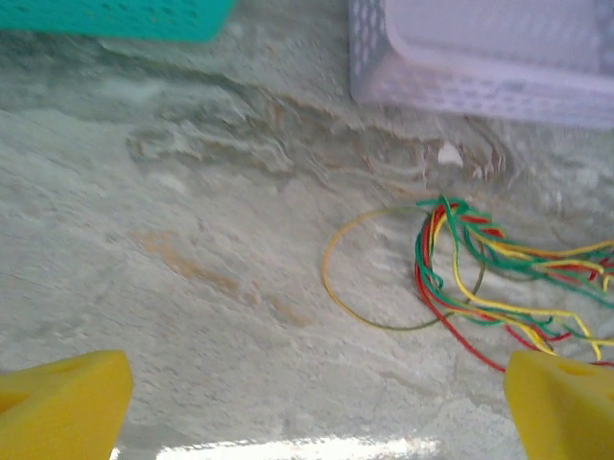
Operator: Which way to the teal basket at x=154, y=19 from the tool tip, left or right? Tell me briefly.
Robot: Left for the teal basket.
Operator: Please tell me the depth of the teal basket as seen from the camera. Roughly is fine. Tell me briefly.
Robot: Looks like 21cm.
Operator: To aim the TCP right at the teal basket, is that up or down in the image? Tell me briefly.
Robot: The answer is up.
